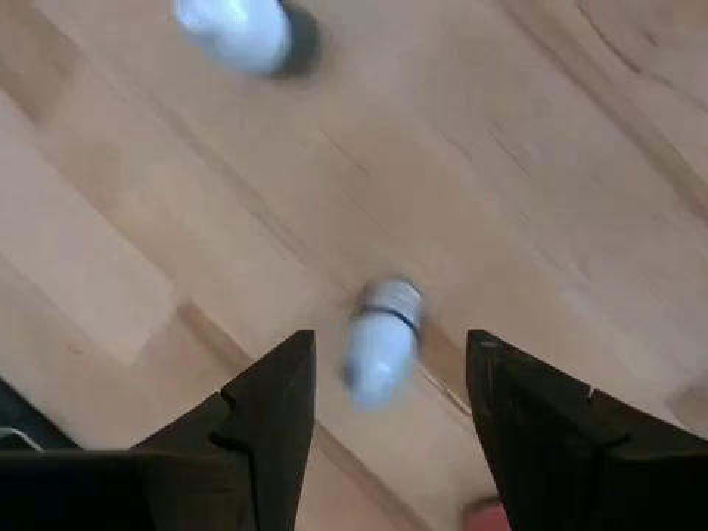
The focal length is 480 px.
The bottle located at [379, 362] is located 11mm from the end effector's fingertips.
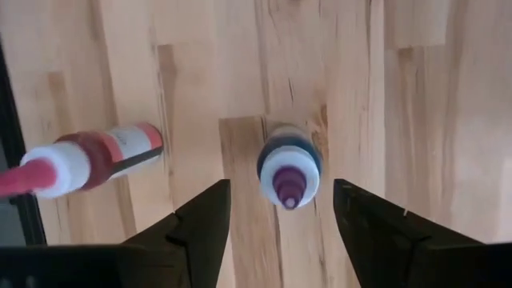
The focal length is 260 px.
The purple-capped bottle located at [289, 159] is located 13mm from the end effector's fingertips.
